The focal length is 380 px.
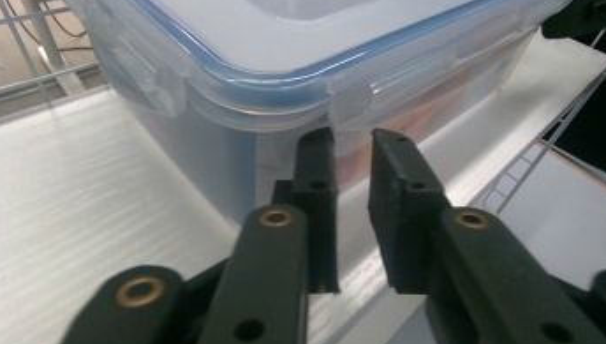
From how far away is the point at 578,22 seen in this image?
189 mm

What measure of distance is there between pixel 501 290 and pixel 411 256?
30 mm

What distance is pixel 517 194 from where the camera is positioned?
43.1 centimetres

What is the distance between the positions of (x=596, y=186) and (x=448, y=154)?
0.410 metres

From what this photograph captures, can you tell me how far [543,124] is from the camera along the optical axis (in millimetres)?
191

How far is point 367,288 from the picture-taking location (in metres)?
0.117

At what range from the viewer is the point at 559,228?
40.5 centimetres

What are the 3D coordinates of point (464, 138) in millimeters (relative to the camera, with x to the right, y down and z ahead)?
(79, -16, 182)

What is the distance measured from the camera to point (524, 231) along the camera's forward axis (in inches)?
15.65

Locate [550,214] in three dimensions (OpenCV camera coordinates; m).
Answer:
(0.282, 0.048, 0.417)

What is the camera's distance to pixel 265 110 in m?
0.096

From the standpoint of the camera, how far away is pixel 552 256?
1.249ft

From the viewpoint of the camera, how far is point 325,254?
84 millimetres

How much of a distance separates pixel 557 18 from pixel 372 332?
248 millimetres

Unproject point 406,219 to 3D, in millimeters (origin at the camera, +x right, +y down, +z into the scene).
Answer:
(22, 10, 82)

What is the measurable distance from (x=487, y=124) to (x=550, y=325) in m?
0.163

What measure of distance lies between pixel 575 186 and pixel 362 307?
18.21 inches
